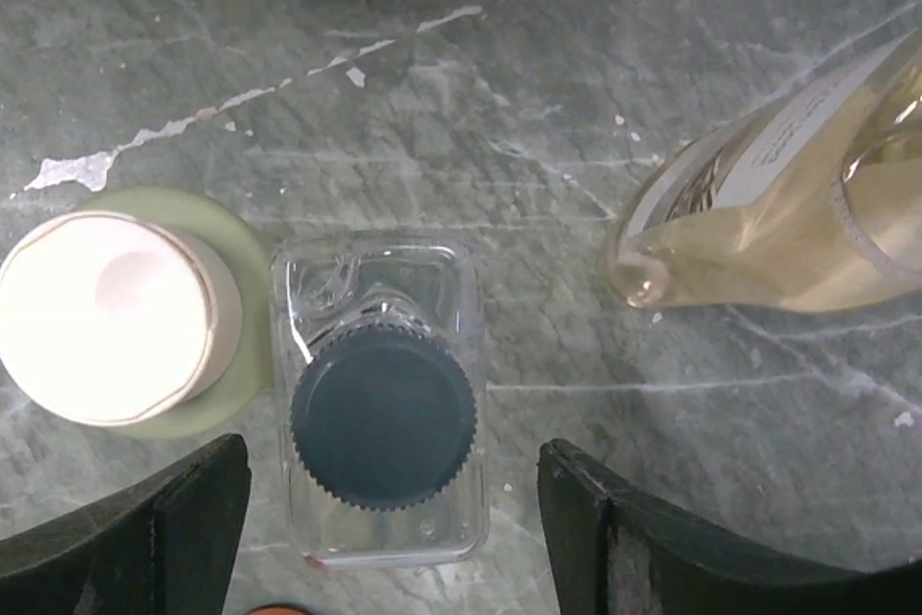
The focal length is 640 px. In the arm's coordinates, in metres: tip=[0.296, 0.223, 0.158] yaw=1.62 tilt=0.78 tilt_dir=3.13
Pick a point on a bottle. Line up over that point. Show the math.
Bottle: at (790, 210)
Going straight down, the gripper lands at: (404, 443)
Gap right in the image ≈ 0.100 m
Gap up in the image ≈ 0.057 m
Image right, in the arm's axes = (cos(yaw), sin(yaw)) = (cos(1.62), sin(1.62)) = (-0.049, 0.999)
Image up, in the arm's axes = (-sin(yaw), cos(yaw)) = (-0.999, -0.049)
Move = gap right × image right + gap up × image up = 0.100 × (-0.049, 0.999) + 0.057 × (-0.999, -0.049) = (-0.062, 0.097) m
Goal = tip + move = (0.296, 0.223) + (-0.062, 0.097) = (0.234, 0.320) m
Length of the move = √((-0.062)² + 0.097²) = 0.115 m
Lined up before the move (within 0.02 m)? 0.115 ≥ 0.02, so no
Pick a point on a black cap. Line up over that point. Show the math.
Black cap: at (381, 407)
Going straight down, the gripper lands at: (404, 443)
Gap right in the image ≈ -0.005 m
Gap up in the image ≈ 0.013 m
Image right, in the arm's axes = (cos(yaw), sin(yaw)) = (cos(1.62), sin(1.62)) = (-0.049, 0.999)
Image up, in the arm's axes = (-sin(yaw), cos(yaw)) = (-0.999, -0.049)
Move = gap right × image right + gap up × image up = -0.005 × (-0.049, 0.999) + 0.013 × (-0.999, -0.049) = (-0.013, -0.006) m
Goal = tip + move = (0.296, 0.223) + (-0.013, -0.006) = (0.283, 0.217) m
Length of the move = √((-0.013)² + (-0.006)²) = 0.014 m
Lined up before the move (within 0.02 m)? 0.014 < 0.02, so yes
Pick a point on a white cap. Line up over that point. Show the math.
White cap: at (117, 312)
Going straight down, the gripper lands at: (404, 443)
Gap right in the image ≈ -0.063 m
Gap up in the image ≈ 0.030 m
Image right, in the arm's axes = (cos(yaw), sin(yaw)) = (cos(1.62), sin(1.62)) = (-0.049, 0.999)
Image up, in the arm's axes = (-sin(yaw), cos(yaw)) = (-0.999, -0.049)
Move = gap right × image right + gap up × image up = -0.063 × (-0.049, 0.999) + 0.030 × (-0.999, -0.049) = (-0.027, -0.064) m
Goal = tip + move = (0.296, 0.223) + (-0.027, -0.064) = (0.269, 0.159) m
Length of the move = √((-0.027)² + (-0.064)²) = 0.069 m
Lined up before the move (within 0.02 m)? 0.069 ≥ 0.02, so no
